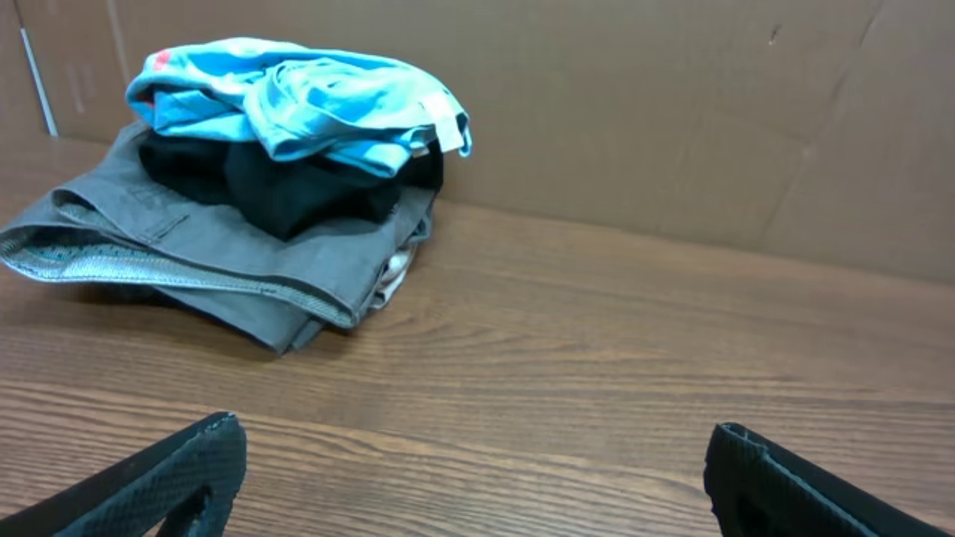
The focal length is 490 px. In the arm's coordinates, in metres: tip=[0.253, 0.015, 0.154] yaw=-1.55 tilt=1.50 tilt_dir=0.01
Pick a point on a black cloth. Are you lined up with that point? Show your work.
Black cloth: at (287, 194)
Spot straight below the gripper: below the image
Gap right in the image ≈ -0.120 m
Gap up in the image ≈ 0.243 m
Image right, in the arm's axes = (cos(yaw), sin(yaw)) = (cos(-1.55), sin(-1.55)) = (0.021, -1.000)
Image up, in the arm's axes = (-sin(yaw), cos(yaw)) = (1.000, 0.021)
Move = gap right * image right + gap up * image up = -0.120 * (0.021, -1.000) + 0.243 * (1.000, 0.021) = (0.240, 0.125) m
Target = tip + move = (0.253, 0.015) + (0.240, 0.125) = (0.493, 0.140) m
Distance to move = sqrt(0.240^2 + 0.125^2) = 0.271 m
Lined up (within 0.02 m)? 0.271 >= 0.02, so no
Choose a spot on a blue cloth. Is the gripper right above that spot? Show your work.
Blue cloth: at (333, 103)
Spot straight below the gripper: below the image
Gap right in the image ≈ -0.101 m
Gap up in the image ≈ 0.284 m
Image right, in the arm's axes = (cos(yaw), sin(yaw)) = (cos(-1.55), sin(-1.55)) = (0.021, -1.000)
Image up, in the arm's axes = (-sin(yaw), cos(yaw)) = (1.000, 0.021)
Move = gap right * image right + gap up * image up = -0.101 * (0.021, -1.000) + 0.284 * (1.000, 0.021) = (0.282, 0.107) m
Target = tip + move = (0.253, 0.015) + (0.282, 0.107) = (0.535, 0.122) m
Distance to move = sqrt(0.282^2 + 0.107^2) = 0.302 m
Lined up (within 0.02 m)? 0.302 >= 0.02, so no
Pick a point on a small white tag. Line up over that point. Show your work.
Small white tag: at (436, 105)
Spot straight below the gripper: below the image
Gap right in the image ≈ -0.032 m
Gap up in the image ≈ 0.330 m
Image right, in the arm's axes = (cos(yaw), sin(yaw)) = (cos(-1.55), sin(-1.55)) = (0.021, -1.000)
Image up, in the arm's axes = (-sin(yaw), cos(yaw)) = (1.000, 0.021)
Move = gap right * image right + gap up * image up = -0.032 * (0.021, -1.000) + 0.330 * (1.000, 0.021) = (0.329, 0.039) m
Target = tip + move = (0.253, 0.015) + (0.329, 0.039) = (0.582, 0.054) m
Distance to move = sqrt(0.329^2 + 0.039^2) = 0.331 m
Lined up before moving (within 0.02 m)? 0.331 >= 0.02, so no
